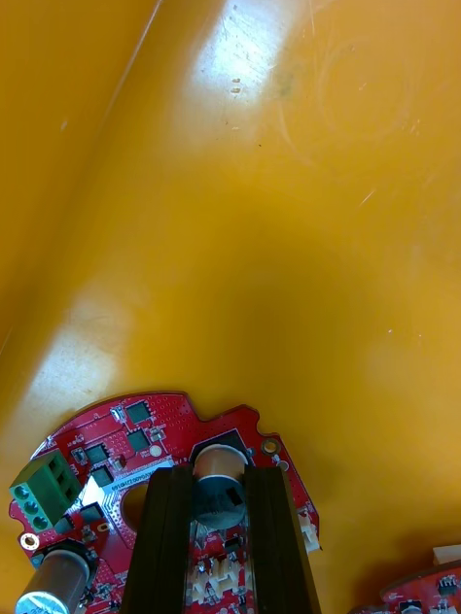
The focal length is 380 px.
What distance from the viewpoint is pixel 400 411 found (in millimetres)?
116

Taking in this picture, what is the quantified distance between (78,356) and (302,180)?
0.077 m

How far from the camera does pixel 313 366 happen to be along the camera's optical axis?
0.360ft

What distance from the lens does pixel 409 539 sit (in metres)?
0.135

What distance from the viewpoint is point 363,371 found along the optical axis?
111 millimetres

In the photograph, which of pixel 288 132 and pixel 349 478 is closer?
pixel 288 132

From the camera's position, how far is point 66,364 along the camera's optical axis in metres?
0.108

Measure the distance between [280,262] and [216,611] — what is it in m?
0.110

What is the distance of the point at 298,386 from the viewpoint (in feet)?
0.366

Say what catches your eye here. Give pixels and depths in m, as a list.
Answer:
- red circuit board (172, 425): 0.113 m
- shiny metal can (46, 586): 0.110 m
- green plastic block (44, 489): 0.105 m

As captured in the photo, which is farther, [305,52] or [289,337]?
[289,337]

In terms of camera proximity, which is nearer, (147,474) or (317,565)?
(147,474)

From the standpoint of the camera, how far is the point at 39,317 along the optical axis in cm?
10.3

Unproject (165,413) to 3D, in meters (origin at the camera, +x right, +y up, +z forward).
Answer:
(-0.019, -0.031, 0.112)

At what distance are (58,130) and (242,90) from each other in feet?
0.135

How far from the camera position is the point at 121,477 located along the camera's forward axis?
0.384ft

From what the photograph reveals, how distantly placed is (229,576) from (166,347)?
0.072 metres

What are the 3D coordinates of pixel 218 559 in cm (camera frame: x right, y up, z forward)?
(-0.4, -7.6, 11.6)
